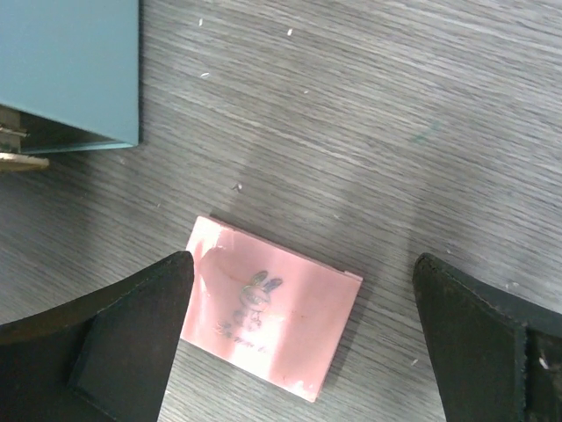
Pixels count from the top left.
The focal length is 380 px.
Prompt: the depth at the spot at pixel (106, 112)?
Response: Somewhere near 15.7 centimetres.

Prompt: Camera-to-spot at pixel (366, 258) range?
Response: Close to 15.3 centimetres.

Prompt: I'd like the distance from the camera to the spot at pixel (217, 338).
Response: That's 15.8 centimetres.

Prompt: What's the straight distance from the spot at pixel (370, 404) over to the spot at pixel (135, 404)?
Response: Close to 9.3 centimetres.

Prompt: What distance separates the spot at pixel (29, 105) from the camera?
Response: Somewhere near 12.3 centimetres.

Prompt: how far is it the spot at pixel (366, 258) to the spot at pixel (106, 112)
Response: About 12.0 centimetres apart.

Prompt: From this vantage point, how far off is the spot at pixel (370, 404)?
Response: Roughly 15.1 centimetres from the viewpoint.

